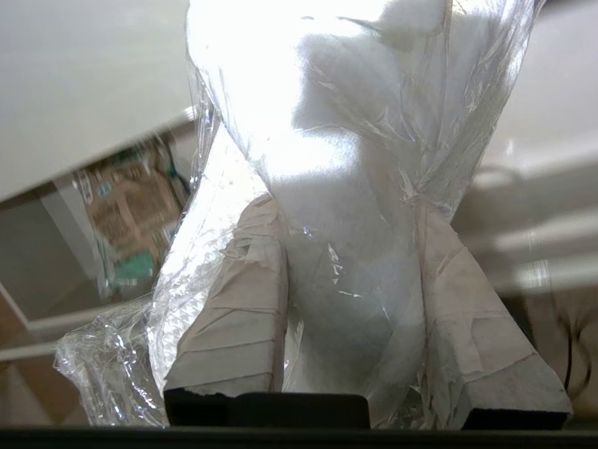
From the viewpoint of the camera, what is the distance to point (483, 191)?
509 millimetres

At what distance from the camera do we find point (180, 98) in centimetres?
37.8

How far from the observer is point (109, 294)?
2.343 ft

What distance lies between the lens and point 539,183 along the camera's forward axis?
48.1 cm

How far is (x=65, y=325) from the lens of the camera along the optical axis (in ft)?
2.252

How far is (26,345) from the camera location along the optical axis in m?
0.696

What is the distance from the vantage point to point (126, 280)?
693 mm

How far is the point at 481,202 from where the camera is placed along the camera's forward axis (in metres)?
0.515
